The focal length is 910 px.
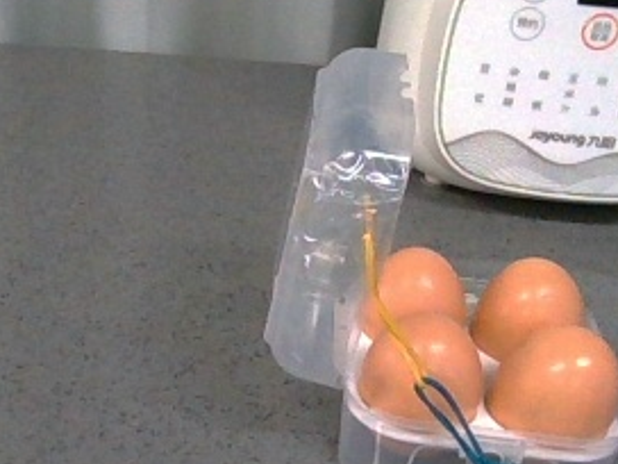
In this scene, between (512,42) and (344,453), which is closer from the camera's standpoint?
(344,453)

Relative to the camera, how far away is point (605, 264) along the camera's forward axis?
51.1 centimetres

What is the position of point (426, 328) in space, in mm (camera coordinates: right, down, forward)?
(41, 34, 323)

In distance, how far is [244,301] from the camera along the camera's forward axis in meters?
0.435

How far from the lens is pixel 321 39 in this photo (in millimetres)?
778

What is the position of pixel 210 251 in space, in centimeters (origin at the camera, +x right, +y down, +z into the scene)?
(-5.2, 1.0, 47.6)

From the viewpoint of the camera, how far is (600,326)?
0.450 meters

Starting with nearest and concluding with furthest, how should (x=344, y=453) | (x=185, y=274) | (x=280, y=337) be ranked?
1. (x=280, y=337)
2. (x=344, y=453)
3. (x=185, y=274)

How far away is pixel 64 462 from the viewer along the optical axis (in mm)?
321

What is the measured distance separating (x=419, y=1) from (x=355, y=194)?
0.290 meters

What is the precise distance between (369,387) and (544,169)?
0.817 ft

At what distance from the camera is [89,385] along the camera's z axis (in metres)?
0.363

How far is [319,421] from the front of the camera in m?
0.359

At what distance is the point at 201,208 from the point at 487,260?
16.1 centimetres

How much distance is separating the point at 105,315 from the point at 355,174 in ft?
0.622

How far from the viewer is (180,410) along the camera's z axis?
355 millimetres

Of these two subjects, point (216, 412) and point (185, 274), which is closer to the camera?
point (216, 412)

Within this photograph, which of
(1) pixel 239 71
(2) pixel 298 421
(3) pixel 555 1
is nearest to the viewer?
(2) pixel 298 421

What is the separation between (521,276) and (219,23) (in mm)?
478

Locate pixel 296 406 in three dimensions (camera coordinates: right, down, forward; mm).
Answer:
(-5, 71, 366)

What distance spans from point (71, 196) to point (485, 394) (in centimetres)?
28.7

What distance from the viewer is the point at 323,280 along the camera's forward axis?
0.285m
